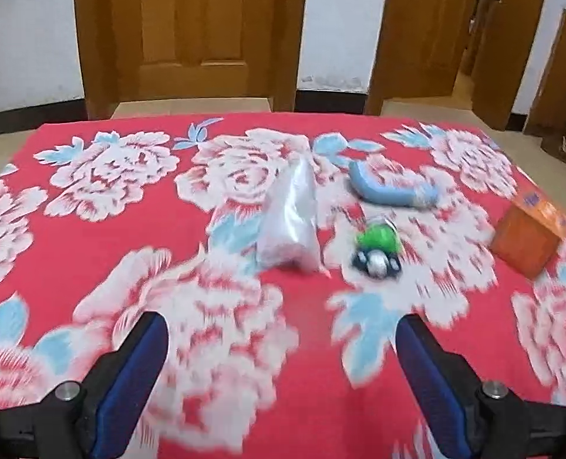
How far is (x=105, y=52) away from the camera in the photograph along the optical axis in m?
1.358

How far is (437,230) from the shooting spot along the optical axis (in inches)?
9.78

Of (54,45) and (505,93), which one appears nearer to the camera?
(54,45)

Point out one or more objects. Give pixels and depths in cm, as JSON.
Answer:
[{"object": "orange carton", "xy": [530, 233], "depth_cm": 20.1}, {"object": "white plastic bag", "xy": [289, 216], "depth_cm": 20.0}, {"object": "bent blue tube", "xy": [392, 189], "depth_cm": 25.5}]

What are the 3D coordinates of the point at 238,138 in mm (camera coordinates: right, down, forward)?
(-42, -84, 324)

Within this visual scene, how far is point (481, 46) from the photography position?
186.3cm

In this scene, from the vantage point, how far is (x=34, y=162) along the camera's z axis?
0.279 metres

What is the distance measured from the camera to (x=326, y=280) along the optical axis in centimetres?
20.6

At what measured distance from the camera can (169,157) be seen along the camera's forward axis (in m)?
0.292

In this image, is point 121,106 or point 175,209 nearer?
point 175,209

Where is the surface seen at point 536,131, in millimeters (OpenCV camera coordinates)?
(1635, -623, 1848)

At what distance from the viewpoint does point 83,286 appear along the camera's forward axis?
0.185 meters

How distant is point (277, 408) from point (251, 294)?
0.067m

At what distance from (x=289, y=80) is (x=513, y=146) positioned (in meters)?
1.298

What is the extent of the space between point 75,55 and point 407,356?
167.2 centimetres

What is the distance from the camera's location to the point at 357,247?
22.6 centimetres

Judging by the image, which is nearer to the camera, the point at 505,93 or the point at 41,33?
the point at 41,33

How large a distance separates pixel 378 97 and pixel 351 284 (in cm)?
162.9
